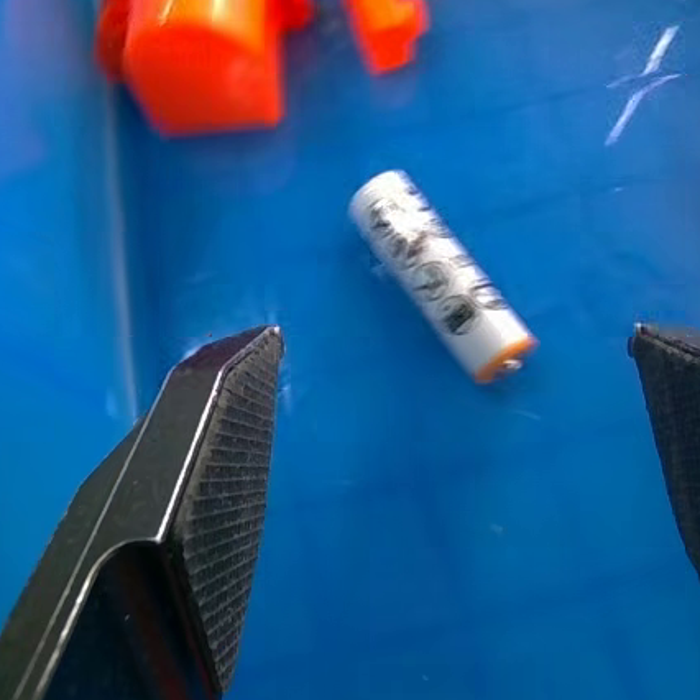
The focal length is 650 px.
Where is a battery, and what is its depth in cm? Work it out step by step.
Pixel: (408, 235)
Edges: (367, 183), (513, 371)
Size in the image = sqrt((513 - 367)^2 + (371 - 183)^2) = 238 px
Real size ≈ 5.0 cm
Depth = focal length * real size / size in the image = 650 * 5.0 / 238 = 13.7 cm
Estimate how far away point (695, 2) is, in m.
0.17
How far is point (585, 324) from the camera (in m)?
0.14
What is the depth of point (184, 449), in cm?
6.7
